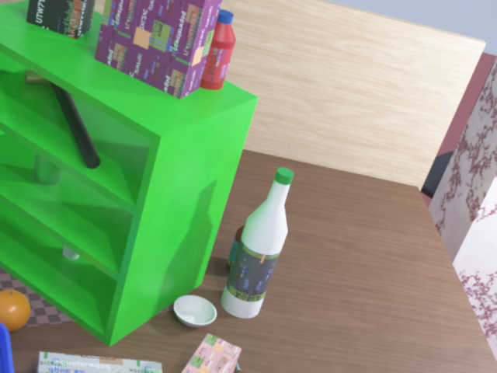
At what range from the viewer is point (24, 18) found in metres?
1.391

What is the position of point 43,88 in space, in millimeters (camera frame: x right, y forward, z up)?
(-374, 1480, 179)

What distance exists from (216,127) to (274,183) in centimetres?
17.4

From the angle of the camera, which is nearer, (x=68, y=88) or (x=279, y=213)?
(x=68, y=88)

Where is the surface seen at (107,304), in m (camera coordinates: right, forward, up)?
(-0.248, 1.429, -0.207)

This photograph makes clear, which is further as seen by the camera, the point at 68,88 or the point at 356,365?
the point at 356,365

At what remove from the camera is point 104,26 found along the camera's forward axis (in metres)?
1.294

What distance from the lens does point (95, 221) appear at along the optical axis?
140.3 cm

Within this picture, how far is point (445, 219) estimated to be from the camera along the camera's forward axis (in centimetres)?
230.2

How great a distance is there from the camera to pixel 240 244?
4.833 ft

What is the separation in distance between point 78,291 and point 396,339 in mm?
621

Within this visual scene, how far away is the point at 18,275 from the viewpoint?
4.710 feet

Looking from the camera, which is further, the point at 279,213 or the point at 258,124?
the point at 258,124

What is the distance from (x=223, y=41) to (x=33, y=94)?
14.91 inches

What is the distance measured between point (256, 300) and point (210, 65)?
45.3cm

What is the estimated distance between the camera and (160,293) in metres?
1.431

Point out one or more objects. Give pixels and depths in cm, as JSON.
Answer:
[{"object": "hammer", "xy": [71, 119], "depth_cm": 136.5}, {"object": "bowl", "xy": [194, 311], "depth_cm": 149.2}]

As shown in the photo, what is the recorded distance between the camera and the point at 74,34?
137.0 cm
